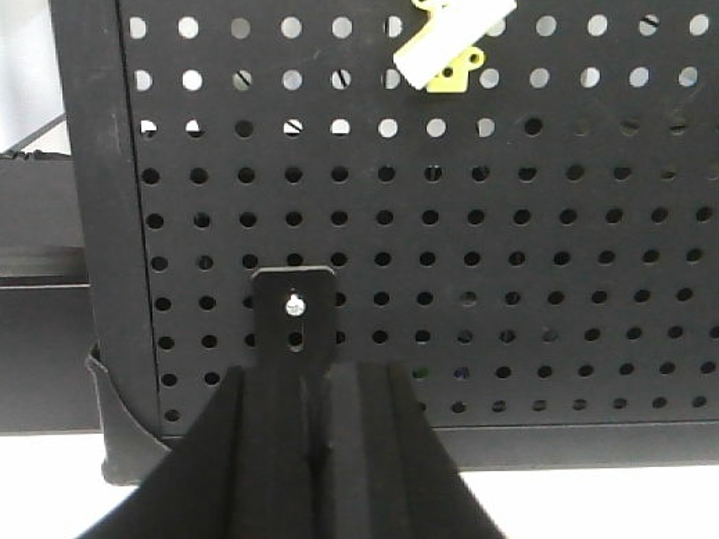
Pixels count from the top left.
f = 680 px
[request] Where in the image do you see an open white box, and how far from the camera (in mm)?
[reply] not found
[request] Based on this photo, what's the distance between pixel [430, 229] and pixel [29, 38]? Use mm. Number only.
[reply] 845
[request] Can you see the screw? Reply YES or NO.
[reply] YES
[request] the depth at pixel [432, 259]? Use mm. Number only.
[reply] 249
